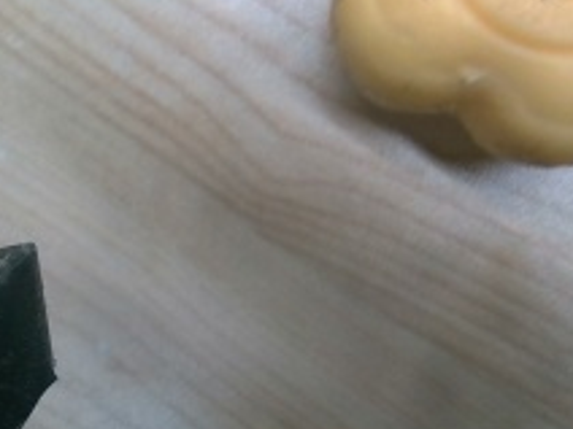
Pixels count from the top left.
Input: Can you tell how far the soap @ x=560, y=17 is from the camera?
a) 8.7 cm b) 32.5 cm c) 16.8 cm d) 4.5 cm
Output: a)
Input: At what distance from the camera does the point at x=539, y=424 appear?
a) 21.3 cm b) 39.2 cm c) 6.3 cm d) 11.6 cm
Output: d)
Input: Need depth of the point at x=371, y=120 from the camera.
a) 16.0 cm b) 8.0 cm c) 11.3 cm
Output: c)
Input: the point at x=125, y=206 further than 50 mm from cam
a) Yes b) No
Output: a)
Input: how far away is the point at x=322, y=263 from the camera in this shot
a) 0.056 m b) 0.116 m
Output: b)
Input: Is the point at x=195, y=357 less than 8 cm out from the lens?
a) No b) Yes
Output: a)
